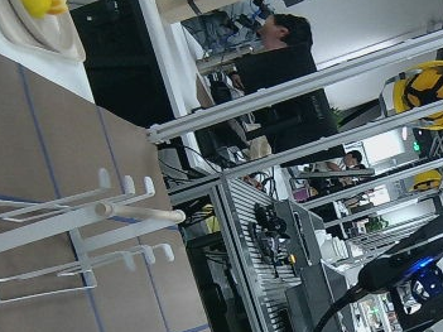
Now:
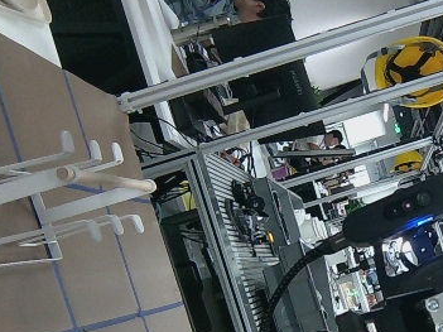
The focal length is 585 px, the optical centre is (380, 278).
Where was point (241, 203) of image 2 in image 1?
[264, 226]
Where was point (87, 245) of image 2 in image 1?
[119, 273]
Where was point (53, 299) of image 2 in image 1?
[88, 326]
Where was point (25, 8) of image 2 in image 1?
[62, 48]
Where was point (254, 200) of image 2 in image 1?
[276, 222]
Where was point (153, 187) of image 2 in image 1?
[182, 217]
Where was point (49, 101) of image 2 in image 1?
[83, 137]
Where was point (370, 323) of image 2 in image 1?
moved
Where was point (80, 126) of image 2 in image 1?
[113, 160]
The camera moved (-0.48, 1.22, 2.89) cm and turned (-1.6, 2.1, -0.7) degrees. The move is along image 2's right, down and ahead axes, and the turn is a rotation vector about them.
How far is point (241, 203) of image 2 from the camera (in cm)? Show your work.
Same point in image 1: (264, 226)
Lens distortion: small
With the camera's turn undone = (264, 226) rotated by (1.6, -2.1, 0.7) degrees = (242, 207)
Shift in y = 207 − 203 = 4 px, too small to triangulate
Estimated depth ≈ 217.9 cm
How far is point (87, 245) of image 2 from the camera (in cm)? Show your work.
Same point in image 1: (119, 273)
Lens distortion: small
With the camera's turn undone = (119, 273) rotated by (1.6, -2.1, 0.7) degrees = (93, 253)
Shift in y = 253 − 245 = 8 px, too small to triangulate
Estimated depth ≈ 97.9 cm
